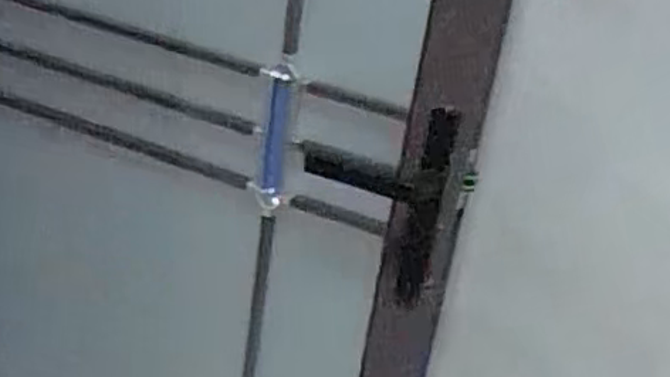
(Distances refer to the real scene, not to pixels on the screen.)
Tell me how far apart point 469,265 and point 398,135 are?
30.4 cm

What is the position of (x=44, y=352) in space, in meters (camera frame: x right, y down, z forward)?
(-0.384, 0.218, 1.158)

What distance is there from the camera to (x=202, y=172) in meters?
0.878

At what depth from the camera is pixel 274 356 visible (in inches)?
41.95

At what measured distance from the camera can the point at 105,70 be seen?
0.892 meters

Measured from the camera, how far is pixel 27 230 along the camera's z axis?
40.63 inches

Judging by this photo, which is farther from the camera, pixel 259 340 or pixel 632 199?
pixel 259 340

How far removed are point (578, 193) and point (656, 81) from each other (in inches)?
5.98

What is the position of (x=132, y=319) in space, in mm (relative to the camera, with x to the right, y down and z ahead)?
(-253, 165, 1088)

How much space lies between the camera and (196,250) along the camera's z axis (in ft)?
3.206

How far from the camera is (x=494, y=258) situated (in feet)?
3.321

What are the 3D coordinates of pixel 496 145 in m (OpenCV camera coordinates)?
(0.180, -0.048, 0.932)

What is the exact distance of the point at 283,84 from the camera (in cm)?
79.9

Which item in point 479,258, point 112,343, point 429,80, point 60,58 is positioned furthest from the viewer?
point 112,343

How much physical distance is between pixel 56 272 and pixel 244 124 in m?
0.387

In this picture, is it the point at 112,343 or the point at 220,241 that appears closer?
the point at 220,241

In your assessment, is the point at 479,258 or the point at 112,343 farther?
the point at 112,343

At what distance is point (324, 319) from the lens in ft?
3.288

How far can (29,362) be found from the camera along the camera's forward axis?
1.174m

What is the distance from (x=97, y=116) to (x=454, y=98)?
15.41 inches

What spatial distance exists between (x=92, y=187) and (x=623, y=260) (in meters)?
0.606

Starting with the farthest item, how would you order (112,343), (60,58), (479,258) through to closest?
(112,343) → (479,258) → (60,58)

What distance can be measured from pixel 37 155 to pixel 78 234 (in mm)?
112
